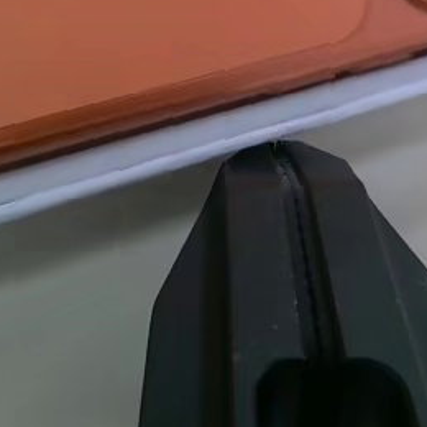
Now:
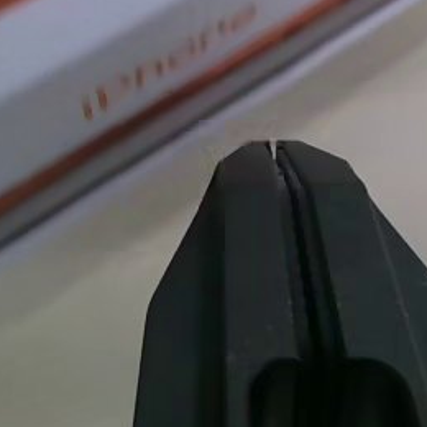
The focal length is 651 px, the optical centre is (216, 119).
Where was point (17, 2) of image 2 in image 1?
moved
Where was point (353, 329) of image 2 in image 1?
on the gripper
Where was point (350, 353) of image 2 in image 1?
on the gripper
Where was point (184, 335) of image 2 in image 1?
on the gripper
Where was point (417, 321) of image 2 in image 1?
on the gripper
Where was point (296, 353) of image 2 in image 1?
on the gripper
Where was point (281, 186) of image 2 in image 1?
on the gripper
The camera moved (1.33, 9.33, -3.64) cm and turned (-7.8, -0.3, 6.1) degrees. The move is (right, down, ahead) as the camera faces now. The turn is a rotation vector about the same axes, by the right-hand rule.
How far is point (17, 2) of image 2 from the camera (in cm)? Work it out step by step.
Same point in image 1: it moved, so can't triangulate
Estimated depth ≈ 8.4 cm
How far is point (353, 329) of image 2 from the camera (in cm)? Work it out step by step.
Same point in image 1: it moves with the camera, so can't triangulate
Estimated depth ≈ 6.0 cm
